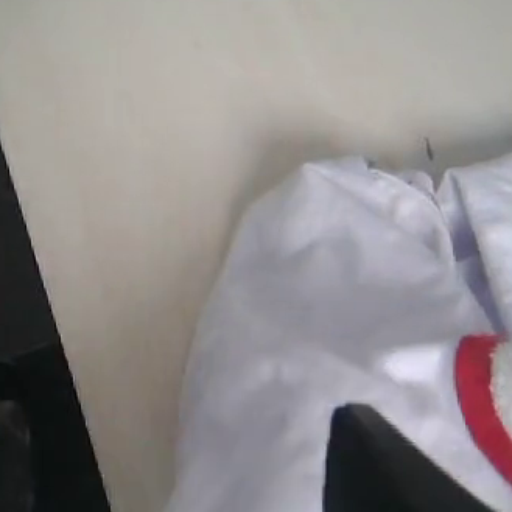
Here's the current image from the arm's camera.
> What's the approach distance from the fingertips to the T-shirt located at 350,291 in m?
0.199 metres.
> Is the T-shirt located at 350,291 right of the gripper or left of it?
Right.
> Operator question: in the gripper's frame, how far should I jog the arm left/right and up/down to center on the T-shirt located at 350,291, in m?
Right 0.077 metres and down 0.061 metres.
